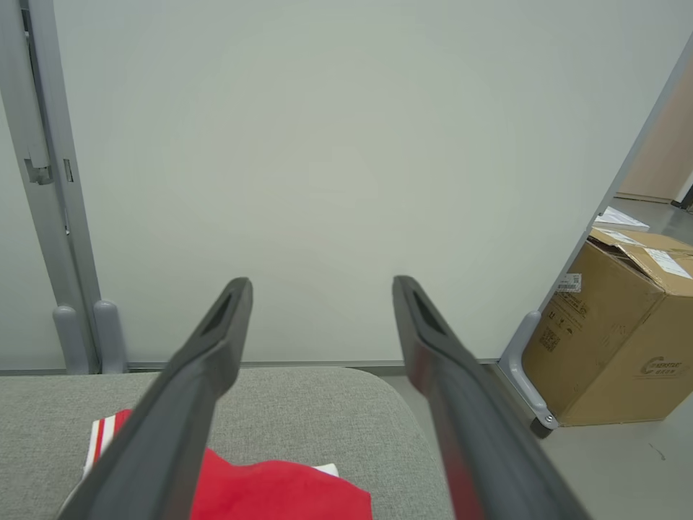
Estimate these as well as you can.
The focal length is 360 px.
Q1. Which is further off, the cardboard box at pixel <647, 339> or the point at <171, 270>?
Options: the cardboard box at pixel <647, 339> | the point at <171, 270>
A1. the cardboard box at pixel <647, 339>

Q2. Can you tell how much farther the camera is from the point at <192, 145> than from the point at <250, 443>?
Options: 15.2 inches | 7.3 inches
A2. 7.3 inches

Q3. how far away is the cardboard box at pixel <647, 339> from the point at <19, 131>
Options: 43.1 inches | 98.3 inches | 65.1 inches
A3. 43.1 inches

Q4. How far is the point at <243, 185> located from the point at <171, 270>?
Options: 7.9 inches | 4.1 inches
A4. 7.9 inches

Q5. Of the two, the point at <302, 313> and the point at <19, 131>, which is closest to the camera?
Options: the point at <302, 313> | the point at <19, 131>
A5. the point at <19, 131>

